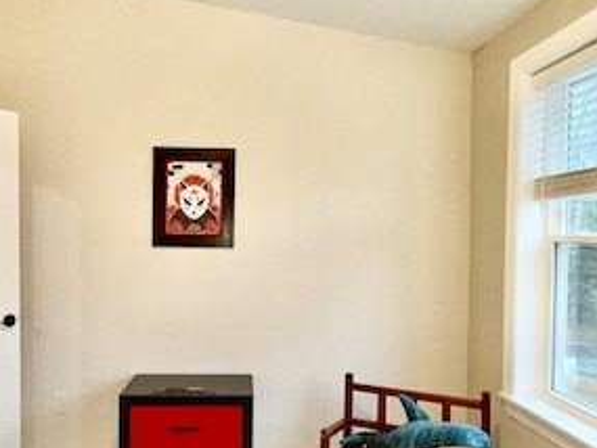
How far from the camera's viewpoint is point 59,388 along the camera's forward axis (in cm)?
274

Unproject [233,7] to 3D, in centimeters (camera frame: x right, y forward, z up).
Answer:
(-35, 286, 112)

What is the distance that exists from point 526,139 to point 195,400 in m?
1.91

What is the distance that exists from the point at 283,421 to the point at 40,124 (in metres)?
2.04

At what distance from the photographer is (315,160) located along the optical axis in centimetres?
293

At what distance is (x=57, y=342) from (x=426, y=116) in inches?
90.8

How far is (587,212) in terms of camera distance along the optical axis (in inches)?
90.3

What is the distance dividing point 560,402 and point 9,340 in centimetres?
257

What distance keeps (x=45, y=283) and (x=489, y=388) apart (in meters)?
2.33

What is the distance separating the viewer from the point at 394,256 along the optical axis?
9.73 feet

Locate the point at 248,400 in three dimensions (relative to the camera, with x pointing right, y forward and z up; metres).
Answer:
(-0.24, 2.46, -0.83)

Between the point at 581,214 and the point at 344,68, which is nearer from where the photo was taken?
the point at 581,214

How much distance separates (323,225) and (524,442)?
4.57 ft

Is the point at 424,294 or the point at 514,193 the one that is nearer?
the point at 514,193

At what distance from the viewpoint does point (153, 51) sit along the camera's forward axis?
9.31 ft

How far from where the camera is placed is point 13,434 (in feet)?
8.47

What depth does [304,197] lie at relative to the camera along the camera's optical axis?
9.58ft

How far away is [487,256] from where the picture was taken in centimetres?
278

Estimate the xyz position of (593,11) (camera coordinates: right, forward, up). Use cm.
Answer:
(103, 202, 74)

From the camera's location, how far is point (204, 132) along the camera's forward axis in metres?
2.85
